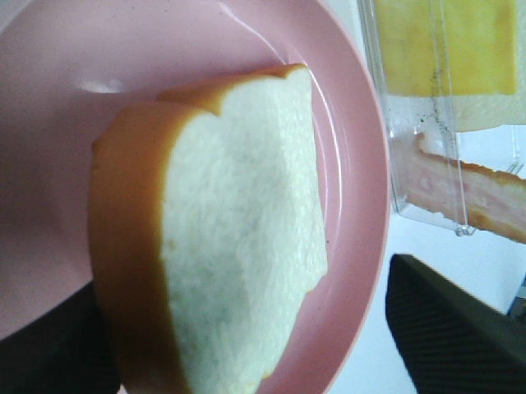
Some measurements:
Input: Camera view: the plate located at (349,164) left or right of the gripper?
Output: Right.
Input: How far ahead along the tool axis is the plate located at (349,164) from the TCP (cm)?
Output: 11.6 cm.
